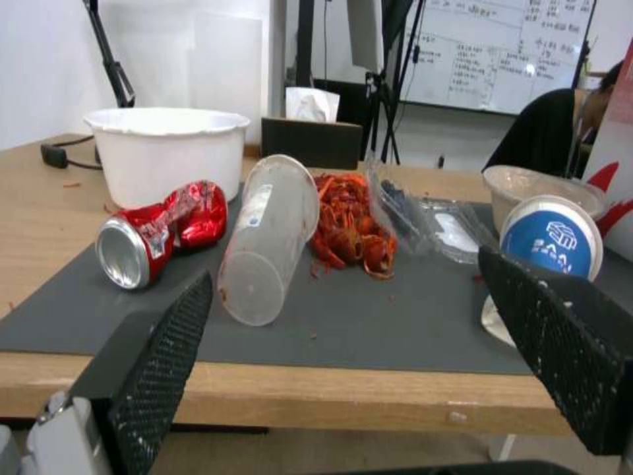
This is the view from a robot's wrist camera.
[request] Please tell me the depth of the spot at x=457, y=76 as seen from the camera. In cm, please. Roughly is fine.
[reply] 246 cm
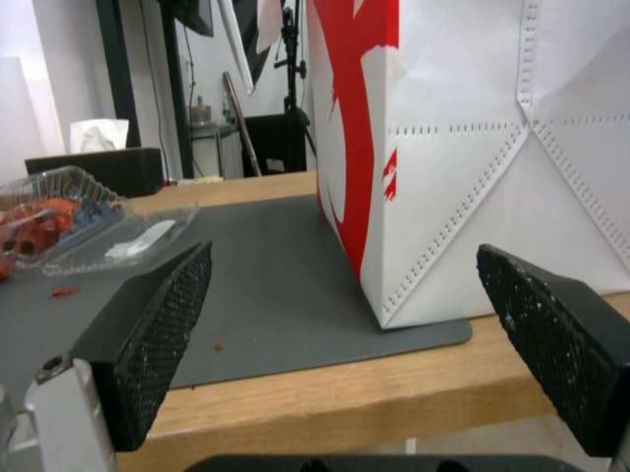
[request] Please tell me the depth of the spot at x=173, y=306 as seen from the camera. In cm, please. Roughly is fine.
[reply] 10 cm
